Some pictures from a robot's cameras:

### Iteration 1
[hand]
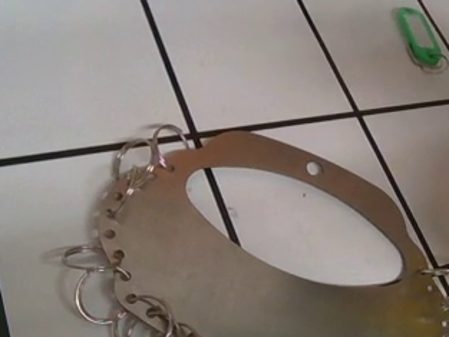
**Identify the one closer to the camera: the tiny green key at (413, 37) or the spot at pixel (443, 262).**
The nearer one is the spot at pixel (443, 262).

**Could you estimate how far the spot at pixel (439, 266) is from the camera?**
The spot at pixel (439, 266) sits about 28.1 cm away.


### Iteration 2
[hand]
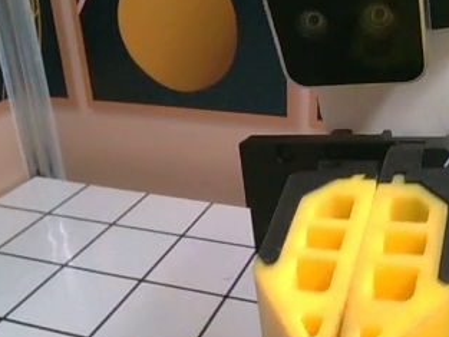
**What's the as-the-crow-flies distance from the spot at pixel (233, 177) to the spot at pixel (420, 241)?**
It's about 70.4 cm.

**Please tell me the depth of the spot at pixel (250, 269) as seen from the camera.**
The spot at pixel (250, 269) sits about 63.5 cm away.

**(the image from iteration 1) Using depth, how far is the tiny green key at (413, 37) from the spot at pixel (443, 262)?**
roughly 16.1 cm


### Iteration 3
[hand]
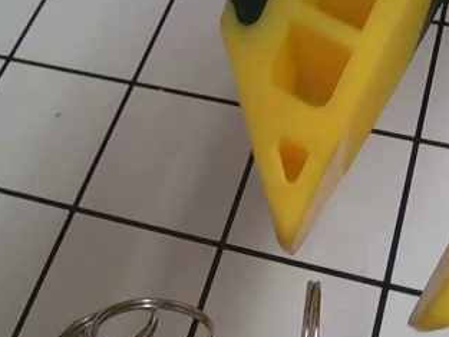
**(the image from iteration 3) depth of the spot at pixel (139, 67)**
Depth: 41.8 cm.


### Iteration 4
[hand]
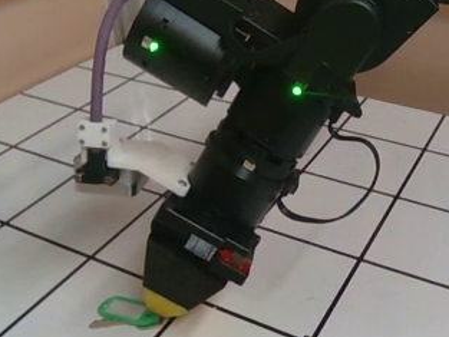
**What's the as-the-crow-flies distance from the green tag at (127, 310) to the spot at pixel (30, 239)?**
About 12.9 cm apart.

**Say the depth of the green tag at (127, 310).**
Somewhere near 42.8 cm.


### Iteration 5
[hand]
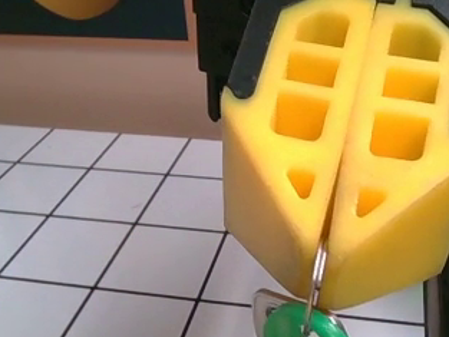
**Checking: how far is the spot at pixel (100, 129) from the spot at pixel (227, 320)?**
That's roughly 47.4 cm.

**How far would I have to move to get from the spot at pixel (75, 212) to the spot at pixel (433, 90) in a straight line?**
It's about 57.0 cm.


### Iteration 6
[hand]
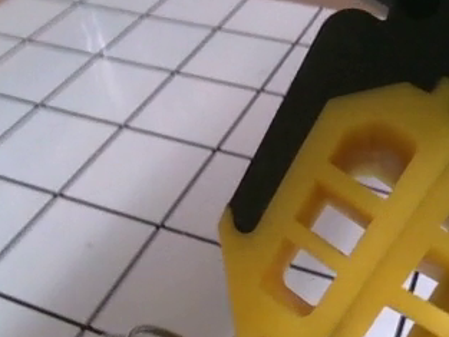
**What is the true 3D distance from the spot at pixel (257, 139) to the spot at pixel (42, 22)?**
Looks like 36.0 cm.

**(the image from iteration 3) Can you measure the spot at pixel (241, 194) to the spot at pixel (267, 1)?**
approx 27.2 cm

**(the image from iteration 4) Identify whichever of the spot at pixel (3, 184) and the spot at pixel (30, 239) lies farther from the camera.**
The spot at pixel (3, 184) is further away.

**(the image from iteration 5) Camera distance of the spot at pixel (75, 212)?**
Around 63.9 cm.

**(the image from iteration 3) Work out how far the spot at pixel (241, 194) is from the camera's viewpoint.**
Approximately 35.7 cm.

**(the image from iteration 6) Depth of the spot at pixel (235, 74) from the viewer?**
Somewhere near 61.1 cm.

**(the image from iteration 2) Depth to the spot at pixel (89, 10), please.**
83.2 cm.

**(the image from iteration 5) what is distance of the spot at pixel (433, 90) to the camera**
That's 11.0 cm.

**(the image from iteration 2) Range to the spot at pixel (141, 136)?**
Estimated at 87.7 cm.

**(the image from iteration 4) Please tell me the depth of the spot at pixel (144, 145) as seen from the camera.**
Depth: 37.2 cm.

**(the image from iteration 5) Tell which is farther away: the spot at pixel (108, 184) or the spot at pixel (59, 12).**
The farther one is the spot at pixel (59, 12).

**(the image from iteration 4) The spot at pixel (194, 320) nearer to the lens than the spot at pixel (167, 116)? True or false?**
True

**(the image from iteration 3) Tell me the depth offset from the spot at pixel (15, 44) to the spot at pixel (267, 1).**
That's about -35.8 cm.

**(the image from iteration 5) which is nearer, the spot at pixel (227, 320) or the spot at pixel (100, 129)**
I'd say the spot at pixel (227, 320).

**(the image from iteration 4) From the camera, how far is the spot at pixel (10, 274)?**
That's 46.9 cm.

